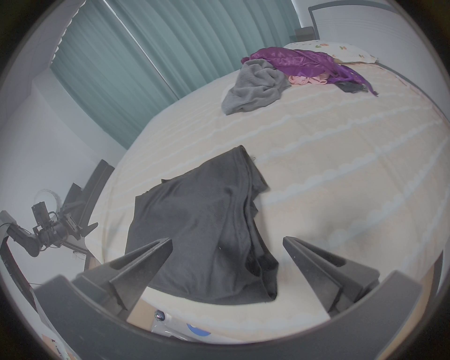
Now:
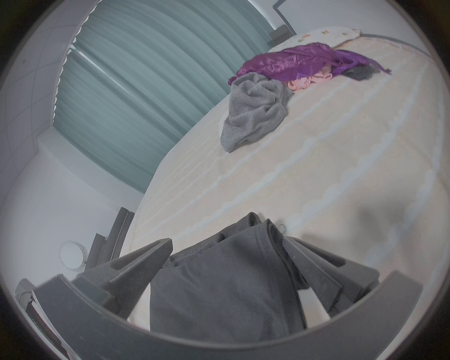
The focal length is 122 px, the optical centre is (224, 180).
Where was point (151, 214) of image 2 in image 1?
[140, 160]
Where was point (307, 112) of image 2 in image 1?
[294, 100]
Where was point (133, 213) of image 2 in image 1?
[113, 167]
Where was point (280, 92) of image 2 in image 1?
[280, 81]
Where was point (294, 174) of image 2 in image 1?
[270, 133]
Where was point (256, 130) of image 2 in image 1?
[252, 101]
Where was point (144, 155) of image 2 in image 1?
[136, 109]
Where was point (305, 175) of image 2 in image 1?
[276, 134]
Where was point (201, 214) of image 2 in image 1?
[194, 153]
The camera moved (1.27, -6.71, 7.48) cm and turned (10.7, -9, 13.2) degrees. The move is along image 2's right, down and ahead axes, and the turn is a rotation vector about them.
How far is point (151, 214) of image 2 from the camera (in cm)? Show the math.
Match in image 1: (140, 160)
Lens distortion: too large to triangulate
Depth ~ 50.0 cm
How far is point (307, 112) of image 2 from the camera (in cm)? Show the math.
Match in image 1: (294, 100)
Lens distortion: too large to triangulate
Depth ~ 19.3 cm
